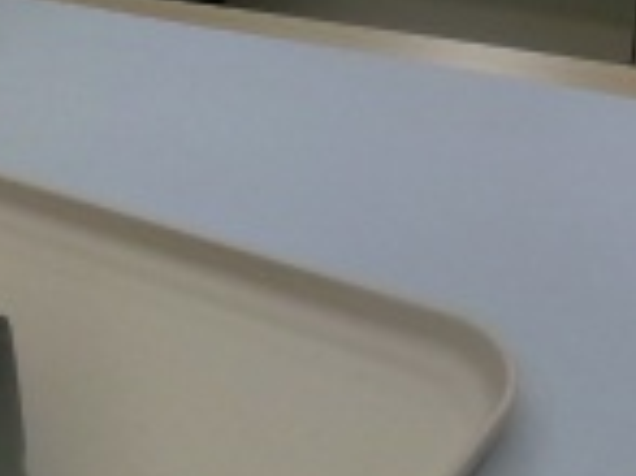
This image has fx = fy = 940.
Compared with the point at <504, 101>, is the point at <166, 253> farther from the camera? (Y/N) N
I want to know how far the point at <607, 456> is from the camera. Measure in centimetres. Round it. 23 centimeters
Along the viewing direction, how far away is the point at <508, 469>? Measure in centimetres. Round it. 23 centimeters
How far into the scene is the point at <542, 101>, counting from the camera? Measure in centimetres. Round it. 45 centimeters
Compute the depth of the point at <594, 32> in camera coordinates. Measure in centimetres. Round it. 158 centimeters
distance the point at <508, 469> and the point at <166, 253>
Measure in centimetres. Round it. 15 centimeters
Less than 40 centimeters between the lens and the point at <287, 292>? (Y/N) Y
